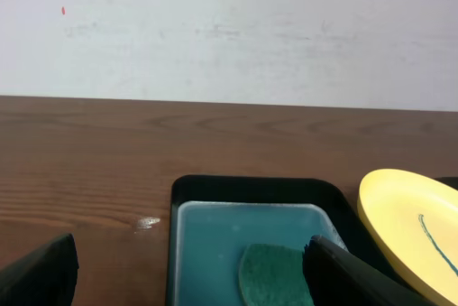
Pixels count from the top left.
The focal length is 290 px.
On which side, left or right, of the fingers is the yellow plate @ (418, 215)?
Answer: Right for the yellow plate @ (418, 215).
Compute the lateral displacement of the sponge @ (274, 289) from the center of the fingertips.
Answer: Estimate: 2.6 inches to the right.
Along the gripper's pointing direction, how far is the fingertip plane from the sponge @ (274, 289)?
Answer: About 3.5 inches, forward only.
Am I supposed to move up or down in my camera frame to point at the sponge @ (274, 289)?
Answer: Down.
Tool tip moves 20 inches along its heading. Still short of the yellow plate @ (418, 215) afterwards? Reply YES or NO.
Answer: NO
